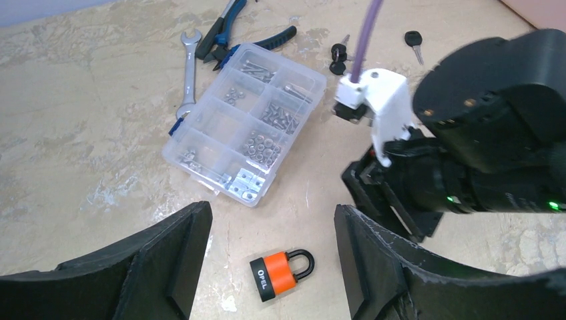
Which sits closer to the frame's left border: the orange padlock or the key at (x=413, y=38)?
Answer: the orange padlock
Shifting the key at (x=413, y=38) which way, right or left in the camera view, would widen the horizontal gap between it and the orange padlock?
Answer: right
